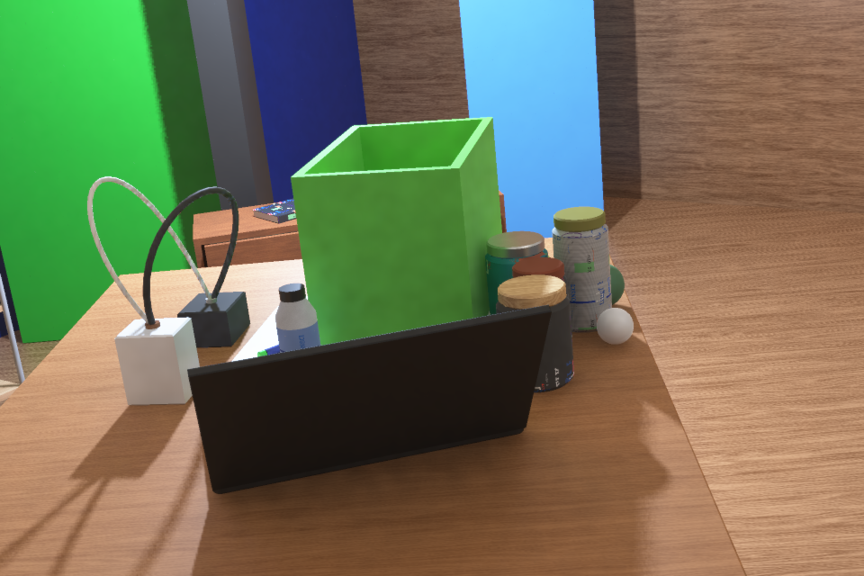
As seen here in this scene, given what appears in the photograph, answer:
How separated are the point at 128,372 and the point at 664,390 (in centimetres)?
59.3

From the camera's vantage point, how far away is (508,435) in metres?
1.109

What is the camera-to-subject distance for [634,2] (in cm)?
448.3

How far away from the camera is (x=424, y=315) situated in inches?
52.64

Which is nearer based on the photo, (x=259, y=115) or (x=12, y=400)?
(x=12, y=400)

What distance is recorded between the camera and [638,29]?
451.1cm

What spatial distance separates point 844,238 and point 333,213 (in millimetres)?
3102

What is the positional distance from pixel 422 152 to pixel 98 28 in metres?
2.202

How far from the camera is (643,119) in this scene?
462.4 centimetres

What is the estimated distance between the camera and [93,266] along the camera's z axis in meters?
3.683

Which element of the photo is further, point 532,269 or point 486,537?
point 532,269

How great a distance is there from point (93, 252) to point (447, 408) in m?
2.863

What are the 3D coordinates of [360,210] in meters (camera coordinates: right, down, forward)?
(-0.083, -0.091, 1.307)

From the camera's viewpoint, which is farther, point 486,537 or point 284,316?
point 284,316

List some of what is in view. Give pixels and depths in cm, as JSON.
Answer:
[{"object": "ball", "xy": [615, 326], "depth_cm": 128.7}, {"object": "laptop", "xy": [367, 399], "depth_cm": 99.5}]

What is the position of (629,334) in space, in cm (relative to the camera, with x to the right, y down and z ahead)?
(22.8, 5.4, 129.6)

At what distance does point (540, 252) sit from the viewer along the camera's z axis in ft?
4.515

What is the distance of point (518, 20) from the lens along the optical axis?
159.77 inches
